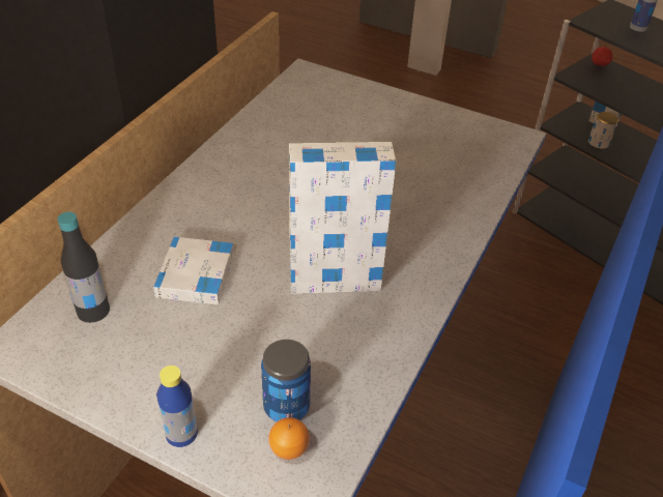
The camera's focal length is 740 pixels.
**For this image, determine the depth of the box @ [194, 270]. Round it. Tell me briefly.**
The box @ [194, 270] is at a depth of 143 centimeters.

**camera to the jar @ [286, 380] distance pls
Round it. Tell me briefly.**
The camera depth at the jar @ [286, 380] is 114 centimeters.

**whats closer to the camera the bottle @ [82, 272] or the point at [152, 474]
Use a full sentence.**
From the camera's viewpoint, the closer of the bottle @ [82, 272] and the point at [152, 474] is the bottle @ [82, 272].

